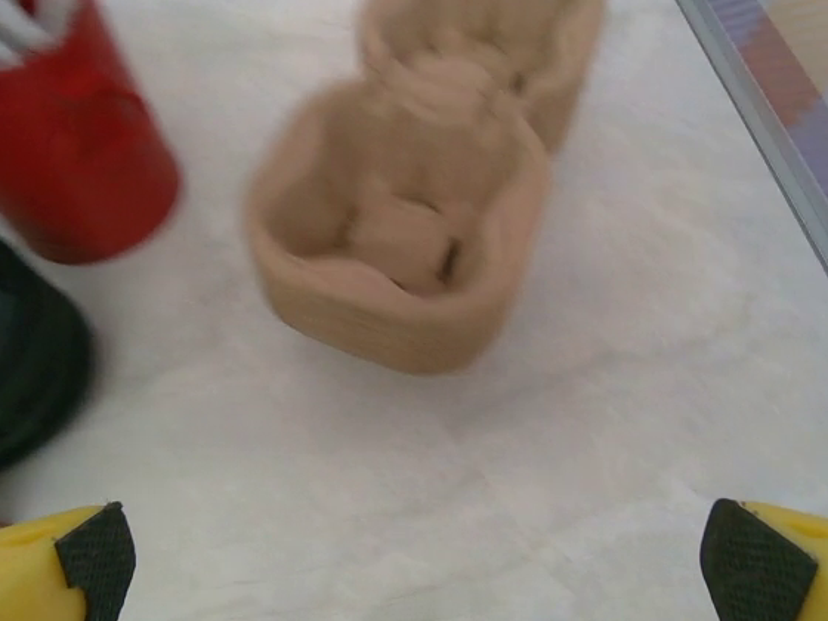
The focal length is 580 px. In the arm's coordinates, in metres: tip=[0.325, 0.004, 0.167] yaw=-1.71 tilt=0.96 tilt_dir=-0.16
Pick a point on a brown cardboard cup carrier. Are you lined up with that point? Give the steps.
Brown cardboard cup carrier: at (414, 210)
Where the gripper would land if it went straight down: (402, 595)
Error right in the picture ≈ 0.004 m
Error up in the picture ≈ 0.148 m
Picture right, in the arm's axes = (cos(yaw), sin(yaw)) = (cos(-1.71), sin(-1.71)) = (-0.139, -0.990)
Picture up, in the arm's axes = (-sin(yaw), cos(yaw)) = (0.990, -0.139)
Move = error right * picture right + error up * picture up = 0.004 * (-0.139, -0.990) + 0.148 * (0.990, -0.139) = (0.146, -0.025) m
Target = tip + move = (0.325, 0.004) + (0.146, -0.025) = (0.471, -0.021) m
Length of the move = sqrt(0.146^2 + (-0.025)^2) = 0.148 m
Lined up (within 0.02 m)? 0.148 >= 0.02, so no
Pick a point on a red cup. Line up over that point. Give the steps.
Red cup: at (59, 136)
Where the gripper would land if it went straight down: (402, 595)
Error right in the picture ≈ -0.138 m
Error up in the picture ≈ 0.158 m
Picture right, in the arm's axes = (cos(yaw), sin(yaw)) = (cos(-1.71), sin(-1.71)) = (-0.139, -0.990)
Picture up, in the arm's axes = (-sin(yaw), cos(yaw)) = (0.990, -0.139)
Move = error right * picture right + error up * picture up = -0.138 * (-0.139, -0.990) + 0.158 * (0.990, -0.139) = (0.176, 0.115) m
Target = tip + move = (0.325, 0.004) + (0.176, 0.115) = (0.501, 0.119) m
Length of the move = sqrt(0.176^2 + 0.115^2) = 0.210 m
Already lined up (within 0.02 m)? 0.210 >= 0.02, so no
